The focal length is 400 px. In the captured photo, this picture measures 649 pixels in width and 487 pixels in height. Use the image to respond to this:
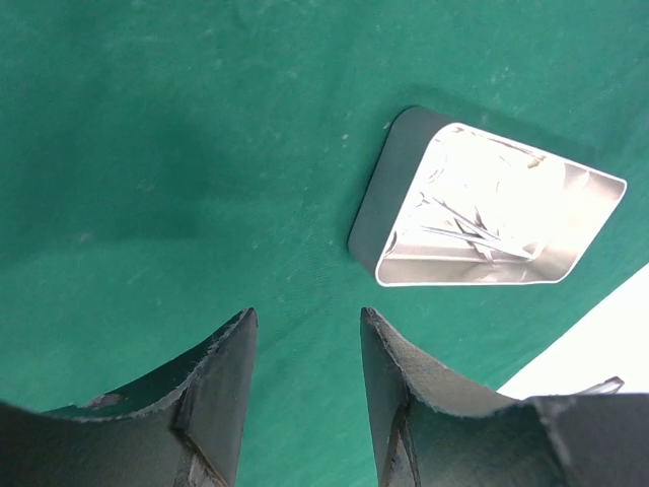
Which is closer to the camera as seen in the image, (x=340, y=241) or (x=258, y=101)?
(x=258, y=101)

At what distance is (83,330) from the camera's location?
0.565ft

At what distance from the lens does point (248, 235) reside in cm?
18.6

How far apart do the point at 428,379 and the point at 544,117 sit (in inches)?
8.57

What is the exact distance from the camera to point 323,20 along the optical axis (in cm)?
15.0

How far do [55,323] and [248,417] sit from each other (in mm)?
142

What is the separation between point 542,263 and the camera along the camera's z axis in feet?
1.03

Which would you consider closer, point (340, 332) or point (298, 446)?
point (340, 332)

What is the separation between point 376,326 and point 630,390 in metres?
0.85

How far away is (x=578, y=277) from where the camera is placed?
39.0 cm

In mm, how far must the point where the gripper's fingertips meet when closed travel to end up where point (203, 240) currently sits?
63

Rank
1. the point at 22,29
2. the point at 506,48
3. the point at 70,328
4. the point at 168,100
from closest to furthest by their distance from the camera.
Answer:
the point at 22,29 < the point at 168,100 < the point at 70,328 < the point at 506,48

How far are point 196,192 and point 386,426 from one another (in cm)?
12.0

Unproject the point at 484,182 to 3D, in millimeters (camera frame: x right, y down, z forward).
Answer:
(93, -39, 240)

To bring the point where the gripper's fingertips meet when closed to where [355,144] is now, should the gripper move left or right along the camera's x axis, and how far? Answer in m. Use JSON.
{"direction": "right", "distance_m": 0.020}

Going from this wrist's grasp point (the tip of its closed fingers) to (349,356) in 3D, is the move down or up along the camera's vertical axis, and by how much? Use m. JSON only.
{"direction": "down", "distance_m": 0.053}

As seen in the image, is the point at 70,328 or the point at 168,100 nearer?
the point at 168,100

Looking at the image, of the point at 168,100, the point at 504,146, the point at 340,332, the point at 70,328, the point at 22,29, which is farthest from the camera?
the point at 340,332

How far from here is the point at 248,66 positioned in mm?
147

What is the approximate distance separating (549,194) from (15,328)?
31.6 cm

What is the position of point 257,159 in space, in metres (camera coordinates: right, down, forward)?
(-0.031, -0.037, 0.168)

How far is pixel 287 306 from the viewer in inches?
8.82

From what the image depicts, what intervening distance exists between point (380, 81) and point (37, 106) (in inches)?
5.08

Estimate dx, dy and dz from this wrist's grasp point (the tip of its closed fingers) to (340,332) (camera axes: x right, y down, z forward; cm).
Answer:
(1.4, 3.1, 11.1)

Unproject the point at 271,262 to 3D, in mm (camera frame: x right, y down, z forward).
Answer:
(-30, 8, 201)

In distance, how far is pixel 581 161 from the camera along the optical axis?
0.28 m

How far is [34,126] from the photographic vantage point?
0.415 feet
